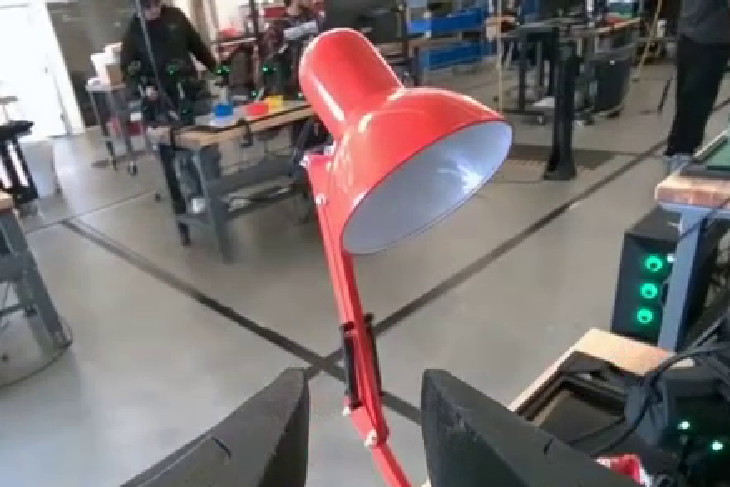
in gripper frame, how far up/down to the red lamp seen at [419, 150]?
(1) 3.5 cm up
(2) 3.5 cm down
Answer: (1)
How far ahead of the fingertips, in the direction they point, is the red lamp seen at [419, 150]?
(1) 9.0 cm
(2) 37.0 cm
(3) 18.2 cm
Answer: (3)
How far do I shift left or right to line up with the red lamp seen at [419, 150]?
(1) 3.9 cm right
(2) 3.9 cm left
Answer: (1)
